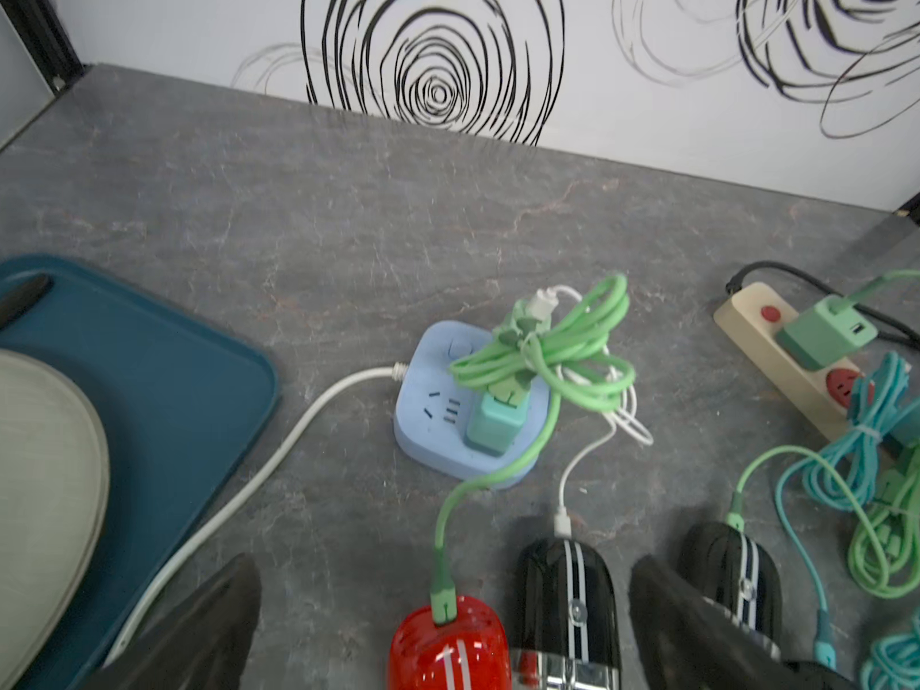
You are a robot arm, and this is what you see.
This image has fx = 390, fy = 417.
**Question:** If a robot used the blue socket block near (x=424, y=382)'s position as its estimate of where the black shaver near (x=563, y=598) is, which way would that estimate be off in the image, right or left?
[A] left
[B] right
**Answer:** [A]

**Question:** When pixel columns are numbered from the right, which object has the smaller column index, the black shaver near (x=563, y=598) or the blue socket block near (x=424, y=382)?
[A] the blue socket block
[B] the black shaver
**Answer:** [B]

